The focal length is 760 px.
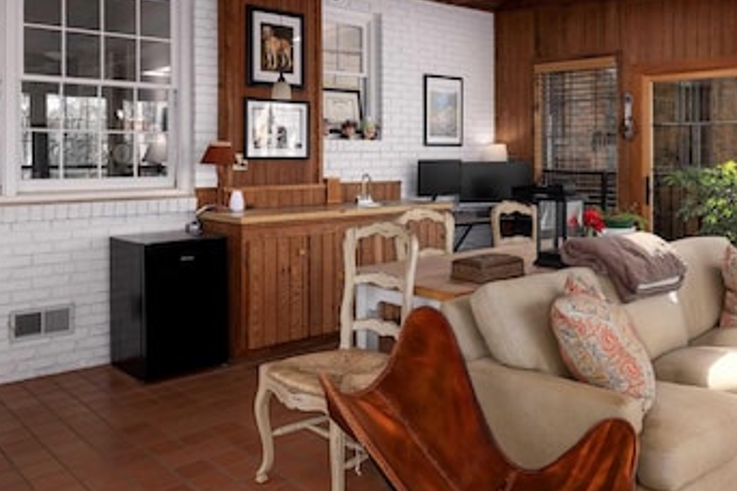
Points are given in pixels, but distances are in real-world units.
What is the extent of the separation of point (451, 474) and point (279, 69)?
13.6 ft

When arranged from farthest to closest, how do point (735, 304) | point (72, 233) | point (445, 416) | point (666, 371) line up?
point (72, 233) → point (735, 304) → point (666, 371) → point (445, 416)

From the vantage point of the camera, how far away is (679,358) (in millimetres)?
3200

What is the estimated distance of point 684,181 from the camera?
18.7 ft

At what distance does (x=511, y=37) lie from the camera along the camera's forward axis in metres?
7.31

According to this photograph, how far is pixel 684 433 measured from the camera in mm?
2377

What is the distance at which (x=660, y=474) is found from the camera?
229 centimetres

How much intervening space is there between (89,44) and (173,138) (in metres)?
0.84

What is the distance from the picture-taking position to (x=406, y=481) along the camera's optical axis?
201 centimetres

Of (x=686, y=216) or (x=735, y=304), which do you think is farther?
(x=686, y=216)

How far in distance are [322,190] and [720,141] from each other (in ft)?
10.7

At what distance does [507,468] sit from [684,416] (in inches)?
26.2

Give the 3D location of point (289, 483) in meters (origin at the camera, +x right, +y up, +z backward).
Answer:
(-0.32, -1.00, -3.42)

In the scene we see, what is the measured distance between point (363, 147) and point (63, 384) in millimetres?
2942

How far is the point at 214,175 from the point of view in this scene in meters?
5.60

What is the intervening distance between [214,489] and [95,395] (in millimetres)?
1613

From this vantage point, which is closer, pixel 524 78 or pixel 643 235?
pixel 643 235

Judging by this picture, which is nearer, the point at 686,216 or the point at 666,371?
the point at 666,371

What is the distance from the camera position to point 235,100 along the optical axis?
5550 mm

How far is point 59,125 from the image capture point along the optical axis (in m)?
5.06

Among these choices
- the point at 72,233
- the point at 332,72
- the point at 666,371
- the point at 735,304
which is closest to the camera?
the point at 666,371

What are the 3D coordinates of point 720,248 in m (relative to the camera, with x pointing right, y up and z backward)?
(1.95, -0.02, -4.03)

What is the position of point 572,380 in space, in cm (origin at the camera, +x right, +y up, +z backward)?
(72, -47, -266)
